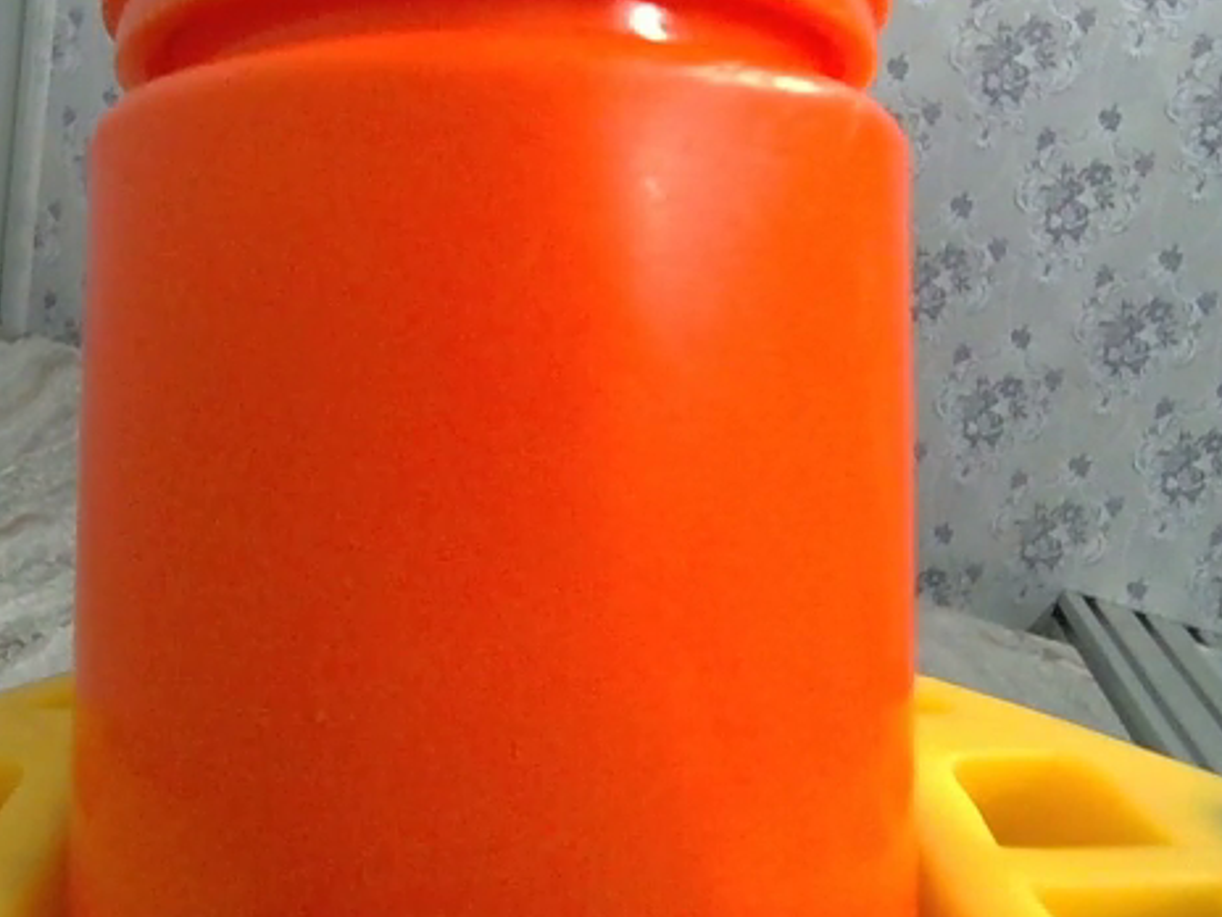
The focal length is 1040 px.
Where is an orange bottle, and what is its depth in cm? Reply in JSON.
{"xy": [493, 623], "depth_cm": 4.5}
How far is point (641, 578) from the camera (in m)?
0.05
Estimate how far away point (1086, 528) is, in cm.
61.6
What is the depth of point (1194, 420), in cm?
58.9
